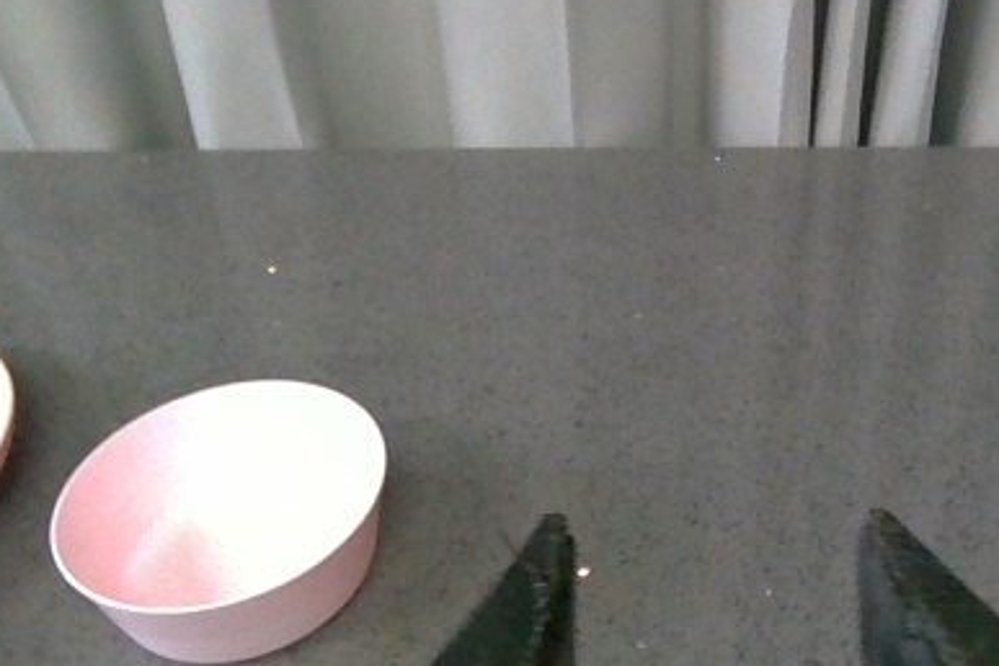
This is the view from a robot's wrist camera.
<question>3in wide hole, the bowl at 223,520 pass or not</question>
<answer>No.</answer>
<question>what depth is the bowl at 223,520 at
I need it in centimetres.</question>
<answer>I'd say 41.7cm.</answer>
